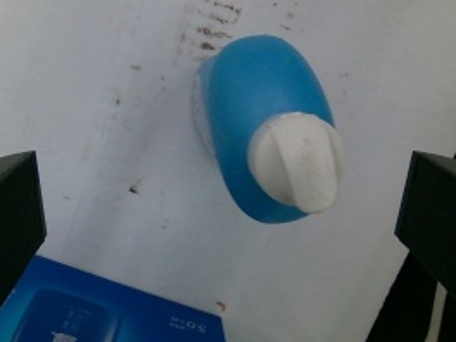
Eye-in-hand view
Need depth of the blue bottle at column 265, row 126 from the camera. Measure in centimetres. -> 13.4 centimetres.
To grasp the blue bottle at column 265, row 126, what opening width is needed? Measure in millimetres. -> 50 millimetres.
